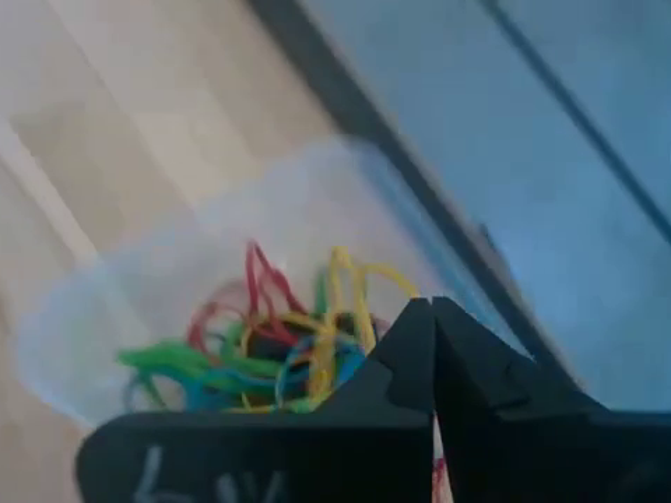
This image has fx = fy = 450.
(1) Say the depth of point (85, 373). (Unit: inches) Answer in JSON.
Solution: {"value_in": 8.6}
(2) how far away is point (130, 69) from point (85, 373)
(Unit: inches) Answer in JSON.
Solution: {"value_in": 6.6}
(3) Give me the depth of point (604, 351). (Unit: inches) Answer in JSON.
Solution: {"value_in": 11.5}
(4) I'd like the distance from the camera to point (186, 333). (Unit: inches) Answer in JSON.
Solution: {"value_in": 9.2}
